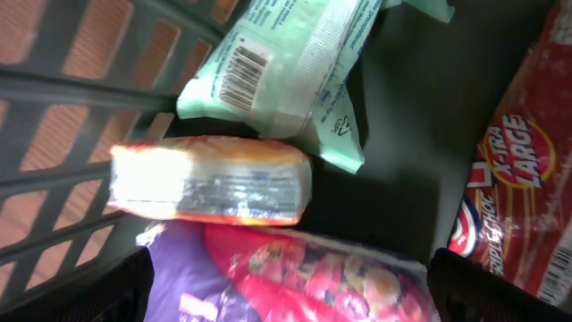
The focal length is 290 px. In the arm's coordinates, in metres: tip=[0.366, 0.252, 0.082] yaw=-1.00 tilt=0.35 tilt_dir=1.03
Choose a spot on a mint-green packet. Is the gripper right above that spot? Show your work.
Mint-green packet: at (266, 84)
Where the gripper would land: (294, 238)
Gap right in the picture ≈ -0.010 m
Gap up in the picture ≈ 0.060 m
Picture right, in the arm's axes = (cos(yaw), sin(yaw)) = (cos(-1.00), sin(-1.00)) = (0.540, -0.841)
Picture up, in the arm's axes = (-sin(yaw), cos(yaw)) = (0.841, 0.540)
Move = gap right · picture right + gap up · picture up = -0.010 · (0.540, -0.841) + 0.060 · (0.841, 0.540) = (0.045, 0.041) m
New position = tip + move = (0.366, 0.252) + (0.045, 0.041) = (0.411, 0.293) m
Distance to move = √(0.045² + 0.041²) = 0.061 m
Lined up (within 0.02 m)? 0.061 ≥ 0.02, so no
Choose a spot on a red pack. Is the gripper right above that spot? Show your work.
Red pack: at (513, 232)
Where the gripper would land: (294, 238)
Gap right in the picture ≈ 0.090 m
Gap up in the picture ≈ 0.002 m
Picture right, in the arm's axes = (cos(yaw), sin(yaw)) = (cos(-1.00), sin(-1.00)) = (0.540, -0.841)
Picture up, in the arm's axes = (-sin(yaw), cos(yaw)) = (0.841, 0.540)
Move = gap right · picture right + gap up · picture up = 0.090 · (0.540, -0.841) + 0.002 · (0.841, 0.540) = (0.050, -0.075) m
New position = tip + move = (0.366, 0.252) + (0.050, -0.075) = (0.416, 0.177) m
Distance to move = √(0.050² + (-0.075)²) = 0.090 m
Lined up (within 0.02 m)? 0.090 ≥ 0.02, so no
